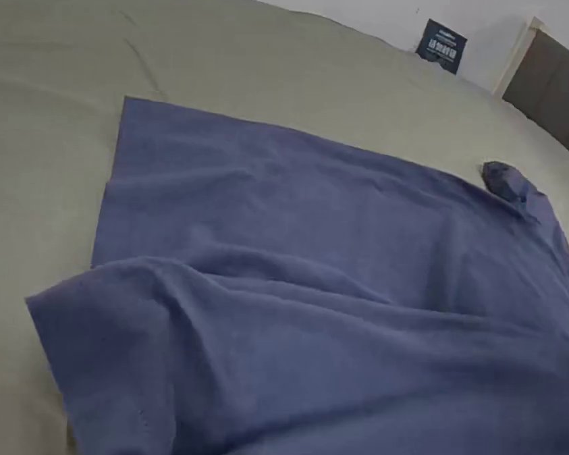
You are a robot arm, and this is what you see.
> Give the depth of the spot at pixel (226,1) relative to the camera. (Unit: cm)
82.9 cm.
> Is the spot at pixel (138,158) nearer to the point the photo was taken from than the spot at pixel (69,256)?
Nope.
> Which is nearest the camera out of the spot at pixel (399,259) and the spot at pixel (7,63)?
The spot at pixel (399,259).
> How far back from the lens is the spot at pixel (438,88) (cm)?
82.4 cm.
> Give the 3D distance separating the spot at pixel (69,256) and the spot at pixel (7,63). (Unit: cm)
30.8 cm.
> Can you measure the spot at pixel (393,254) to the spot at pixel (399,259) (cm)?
0.6 cm.
